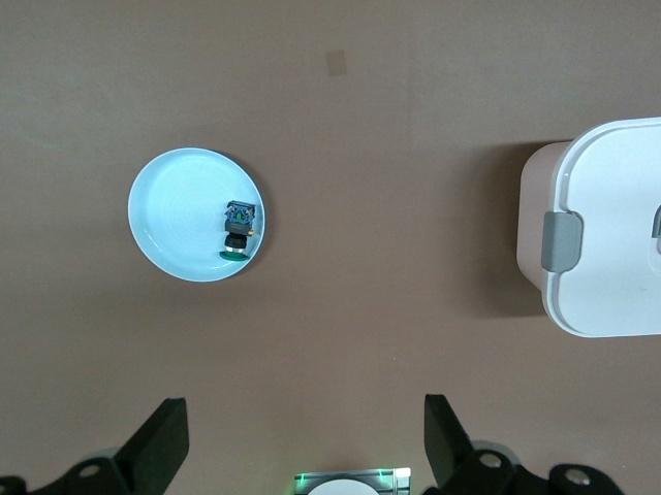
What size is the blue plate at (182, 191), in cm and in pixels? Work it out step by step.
True span ≈ 18.4 cm
Edge pixels: (128, 215), (263, 215)
Span in pixels = 263 - 128 = 135 px
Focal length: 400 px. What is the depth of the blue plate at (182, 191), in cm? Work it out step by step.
Distance = focal length × true span / span in pixels = 400 × 18.4 / 135 = 54.5 cm
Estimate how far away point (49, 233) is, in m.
0.564
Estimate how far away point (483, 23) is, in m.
0.500
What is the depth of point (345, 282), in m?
0.588
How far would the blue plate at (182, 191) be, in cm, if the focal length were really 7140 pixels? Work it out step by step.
Distance = focal length × true span / span in pixels = 7140 × 18.4 / 135 = 973.2 cm
